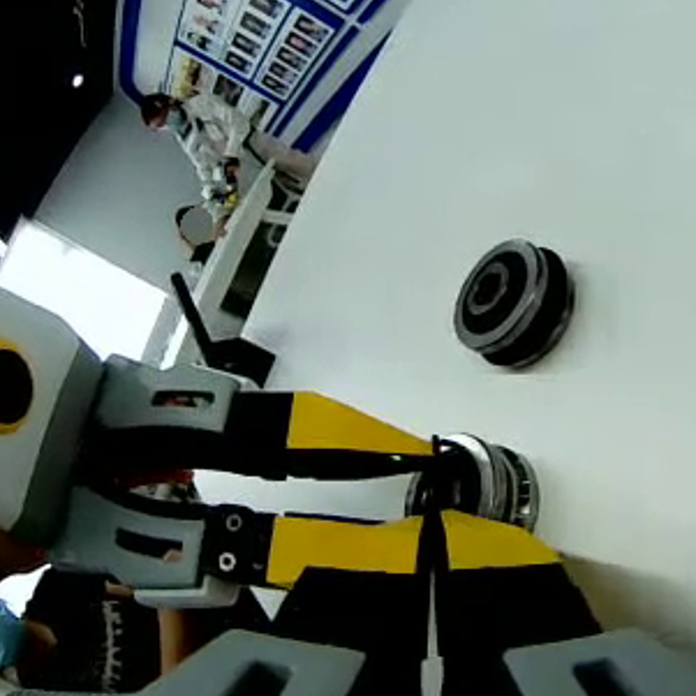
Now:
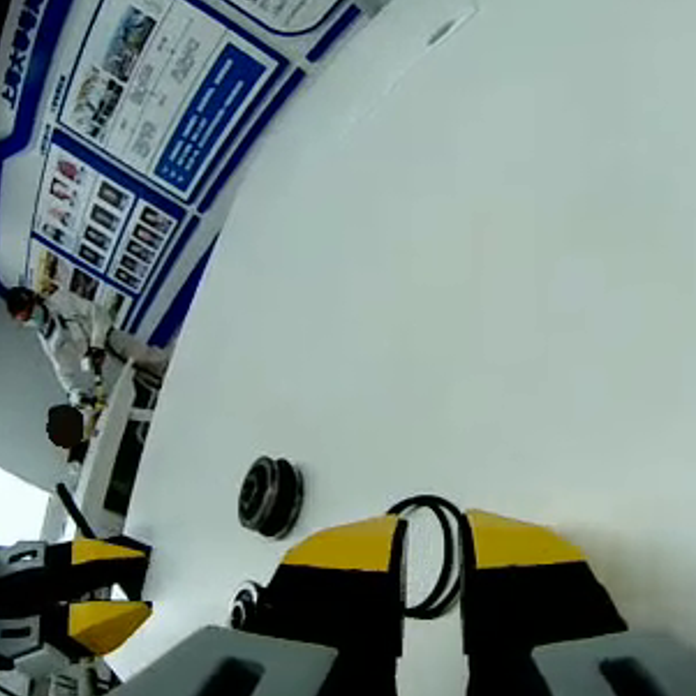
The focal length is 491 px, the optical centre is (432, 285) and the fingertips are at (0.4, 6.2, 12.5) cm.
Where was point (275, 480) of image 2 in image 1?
[542, 281]
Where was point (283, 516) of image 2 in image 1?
[540, 337]
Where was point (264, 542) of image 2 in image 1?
[494, 373]
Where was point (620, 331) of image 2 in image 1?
out of view
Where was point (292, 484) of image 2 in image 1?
[561, 292]
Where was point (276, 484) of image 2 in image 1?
[542, 287]
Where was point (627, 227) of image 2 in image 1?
out of view
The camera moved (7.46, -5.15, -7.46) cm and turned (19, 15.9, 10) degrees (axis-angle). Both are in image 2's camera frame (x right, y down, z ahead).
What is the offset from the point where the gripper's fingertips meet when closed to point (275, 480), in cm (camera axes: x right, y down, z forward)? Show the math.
Match in image 1: (542, 281)
Lens distortion: too large to triangulate
Depth ≈ 22.2 cm
Right of the camera ≈ -7.8 cm
Down from the camera ≈ 9.7 cm
From the fingertips = (right, down, depth) − fingertips = (-7.8, 9.7, 22.2) − (0.4, 6.2, 12.5) = (-8.2, 3.5, 9.7) cm
Between the fingers? no
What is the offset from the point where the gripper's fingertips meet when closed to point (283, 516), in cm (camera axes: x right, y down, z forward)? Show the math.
Match in image 1: (540, 337)
Lens distortion: too large to triangulate
Depth ≈ 21.7 cm
Right of the camera ≈ -7.4 cm
Down from the camera ≈ 11.5 cm
From the fingertips = (right, down, depth) − fingertips = (-7.4, 11.5, 21.7) − (0.4, 6.2, 12.5) = (-7.8, 5.3, 9.2) cm
Between the fingers? no
